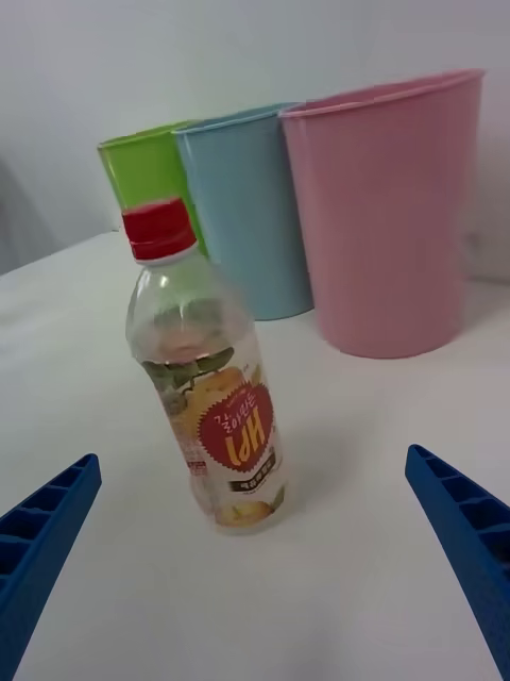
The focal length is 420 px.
Width-wise, the orange-and-white label comes in at 6 centimeters.
